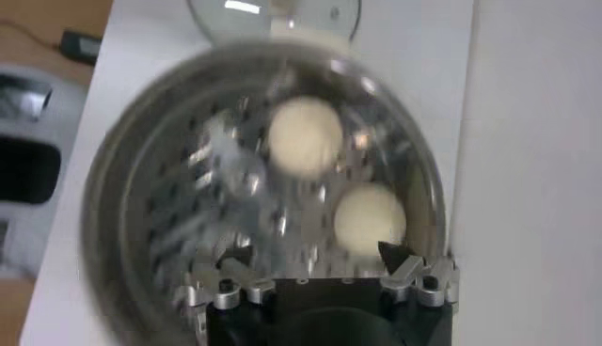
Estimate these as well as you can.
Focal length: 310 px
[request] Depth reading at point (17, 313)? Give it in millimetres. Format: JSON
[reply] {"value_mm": 997}
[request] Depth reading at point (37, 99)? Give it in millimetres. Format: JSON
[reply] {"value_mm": 797}
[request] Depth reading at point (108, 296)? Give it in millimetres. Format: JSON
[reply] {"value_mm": 220}
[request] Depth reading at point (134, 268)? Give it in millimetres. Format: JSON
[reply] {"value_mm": 277}
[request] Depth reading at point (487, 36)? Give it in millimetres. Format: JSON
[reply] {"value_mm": 567}
